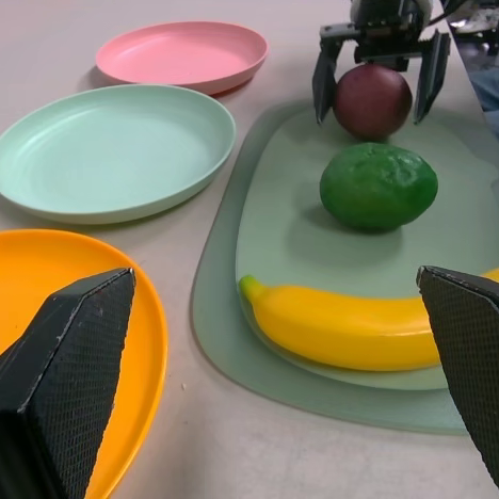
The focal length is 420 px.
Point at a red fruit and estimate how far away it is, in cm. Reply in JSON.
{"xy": [372, 103], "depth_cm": 31.1}
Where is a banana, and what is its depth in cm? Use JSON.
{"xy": [353, 333], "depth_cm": 18.6}
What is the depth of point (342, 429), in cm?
18.4
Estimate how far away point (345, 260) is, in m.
0.254
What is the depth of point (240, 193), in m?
0.304
